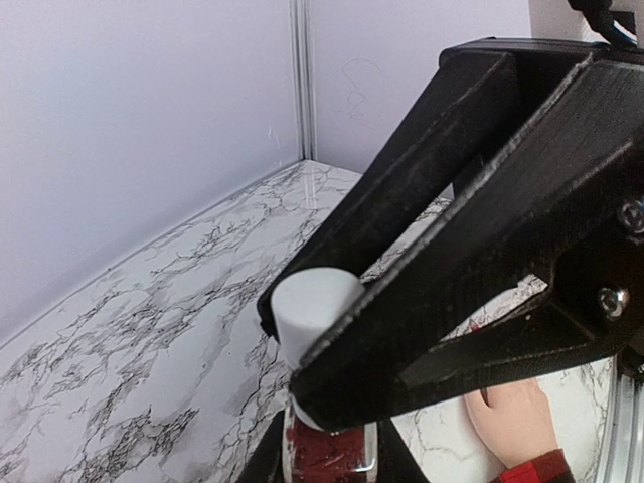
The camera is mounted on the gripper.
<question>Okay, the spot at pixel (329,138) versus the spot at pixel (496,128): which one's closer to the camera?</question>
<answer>spot at pixel (496,128)</answer>
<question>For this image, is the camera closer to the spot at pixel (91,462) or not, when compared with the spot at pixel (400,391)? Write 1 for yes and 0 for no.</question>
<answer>0</answer>
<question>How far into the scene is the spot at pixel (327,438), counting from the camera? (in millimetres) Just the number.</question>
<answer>69</answer>
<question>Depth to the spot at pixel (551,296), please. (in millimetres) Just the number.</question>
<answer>67</answer>
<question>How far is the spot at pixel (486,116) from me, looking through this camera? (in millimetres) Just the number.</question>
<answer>62</answer>
